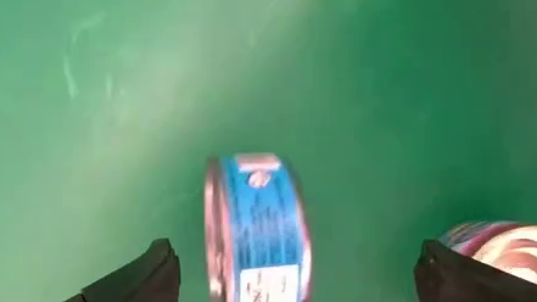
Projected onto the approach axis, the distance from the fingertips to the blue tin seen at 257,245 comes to 3.4 cm.
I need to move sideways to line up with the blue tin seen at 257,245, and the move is 1.1 cm left.
